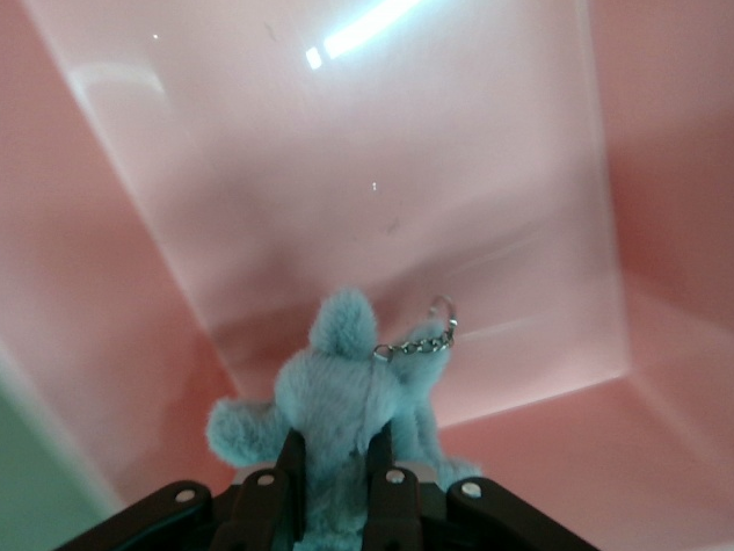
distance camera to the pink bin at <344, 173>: 21 cm
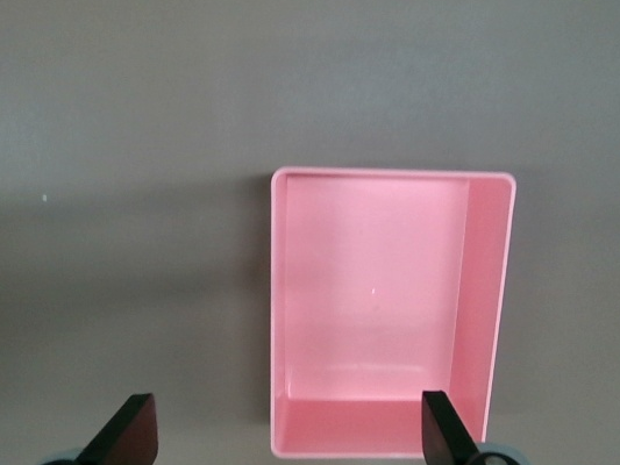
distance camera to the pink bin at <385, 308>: 57 cm
